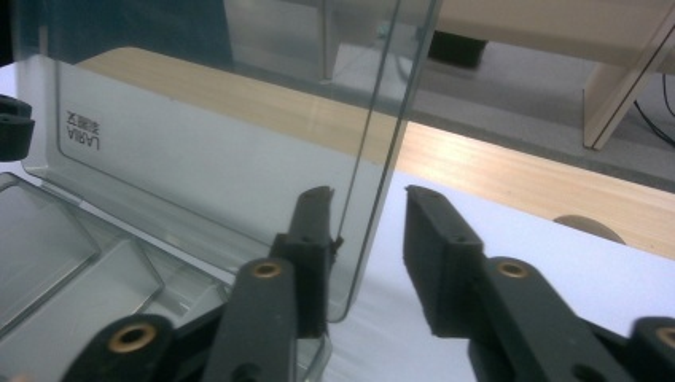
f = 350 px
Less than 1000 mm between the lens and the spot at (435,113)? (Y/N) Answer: N
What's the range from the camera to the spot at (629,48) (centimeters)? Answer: 111.2 cm
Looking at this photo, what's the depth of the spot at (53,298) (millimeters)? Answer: 172 mm
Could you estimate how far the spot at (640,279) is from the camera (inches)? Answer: 7.5 in
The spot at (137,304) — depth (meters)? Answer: 0.167 m
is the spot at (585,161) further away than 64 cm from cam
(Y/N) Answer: Y
